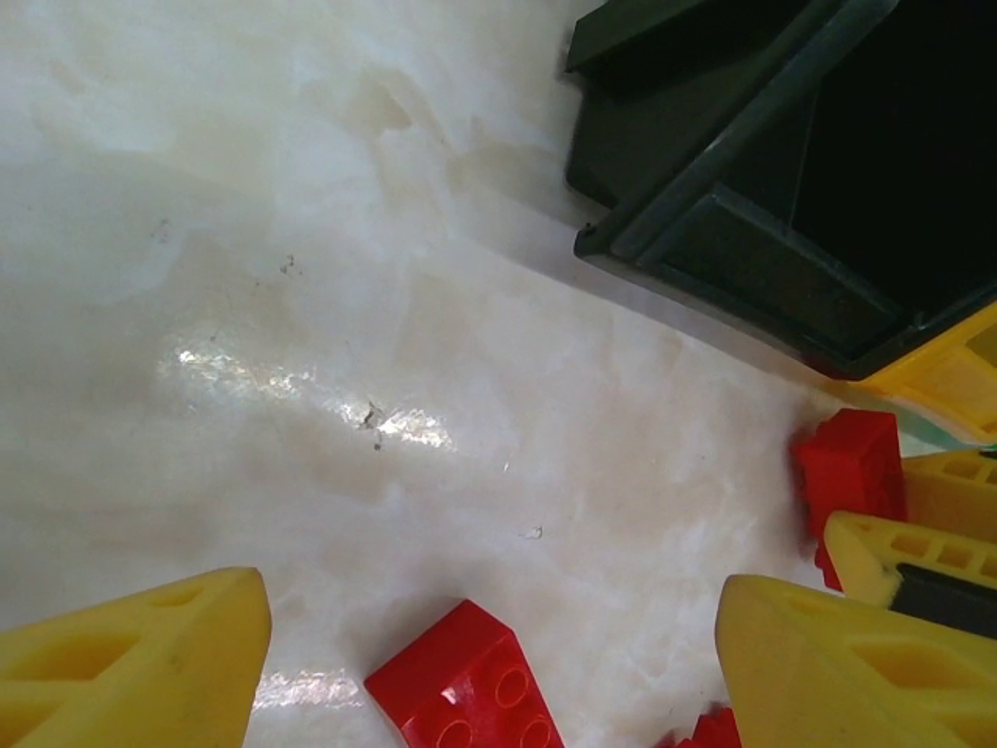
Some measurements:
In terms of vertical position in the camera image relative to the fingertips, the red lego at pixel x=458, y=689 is further down.
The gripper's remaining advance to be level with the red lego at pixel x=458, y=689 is 0.02 m.
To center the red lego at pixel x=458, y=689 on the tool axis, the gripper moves 0.01 m left and 0.04 m down.
